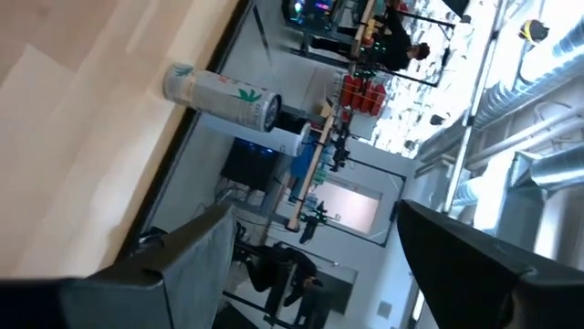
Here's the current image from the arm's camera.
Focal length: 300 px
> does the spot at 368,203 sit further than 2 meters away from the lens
Yes
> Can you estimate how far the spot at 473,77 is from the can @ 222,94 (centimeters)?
About 433.4 centimeters
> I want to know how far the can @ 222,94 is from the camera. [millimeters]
About 389 millimeters
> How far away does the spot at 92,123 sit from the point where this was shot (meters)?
About 0.318 meters
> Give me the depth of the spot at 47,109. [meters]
About 0.268 meters
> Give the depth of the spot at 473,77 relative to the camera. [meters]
About 3.812 meters
